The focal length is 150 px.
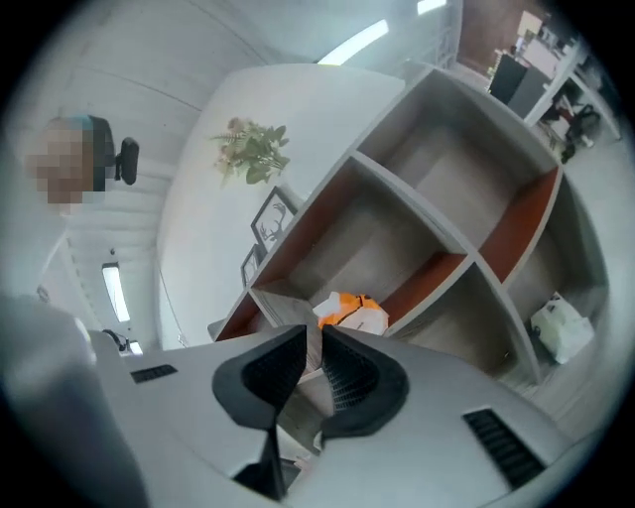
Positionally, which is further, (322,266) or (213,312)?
(213,312)

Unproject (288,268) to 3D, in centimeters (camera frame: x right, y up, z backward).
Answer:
(-7.2, -4.0, -36.9)

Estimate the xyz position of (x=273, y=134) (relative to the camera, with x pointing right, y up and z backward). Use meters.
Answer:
(-0.103, 0.277, -0.291)

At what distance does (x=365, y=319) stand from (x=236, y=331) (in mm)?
482

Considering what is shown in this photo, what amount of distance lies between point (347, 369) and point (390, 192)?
0.24 meters

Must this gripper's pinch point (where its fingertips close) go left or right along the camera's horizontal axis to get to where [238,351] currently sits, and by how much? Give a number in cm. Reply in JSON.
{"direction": "left", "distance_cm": 3.3}

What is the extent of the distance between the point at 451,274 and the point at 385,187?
0.512 ft

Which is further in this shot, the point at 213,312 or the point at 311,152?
the point at 213,312

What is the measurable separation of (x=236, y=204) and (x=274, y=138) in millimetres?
319

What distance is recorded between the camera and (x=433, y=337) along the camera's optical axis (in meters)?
0.26

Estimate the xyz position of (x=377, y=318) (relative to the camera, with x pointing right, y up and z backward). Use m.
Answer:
(0.087, -0.096, -0.197)

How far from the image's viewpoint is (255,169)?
306mm

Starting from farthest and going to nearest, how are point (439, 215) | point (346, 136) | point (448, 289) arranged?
point (346, 136), point (448, 289), point (439, 215)

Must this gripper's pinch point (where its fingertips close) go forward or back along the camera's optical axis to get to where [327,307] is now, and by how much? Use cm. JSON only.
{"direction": "forward", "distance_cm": 13.6}

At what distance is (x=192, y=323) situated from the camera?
31.33 inches

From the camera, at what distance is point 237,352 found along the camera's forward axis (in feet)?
0.20

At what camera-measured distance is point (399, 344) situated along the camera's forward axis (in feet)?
0.23

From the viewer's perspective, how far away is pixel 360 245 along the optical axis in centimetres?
33.2

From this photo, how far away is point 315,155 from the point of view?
36.9 centimetres

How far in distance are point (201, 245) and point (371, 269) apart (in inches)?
31.26

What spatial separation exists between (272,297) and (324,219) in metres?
0.20

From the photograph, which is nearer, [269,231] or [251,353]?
[251,353]

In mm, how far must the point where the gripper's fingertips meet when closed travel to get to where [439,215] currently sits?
194

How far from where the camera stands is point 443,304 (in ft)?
0.83

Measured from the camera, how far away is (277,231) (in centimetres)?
38.8

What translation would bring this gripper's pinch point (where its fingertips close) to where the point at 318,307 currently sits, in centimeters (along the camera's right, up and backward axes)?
(1.0, -4.2, -14.6)

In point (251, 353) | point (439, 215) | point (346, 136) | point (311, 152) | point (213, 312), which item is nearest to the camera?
point (251, 353)
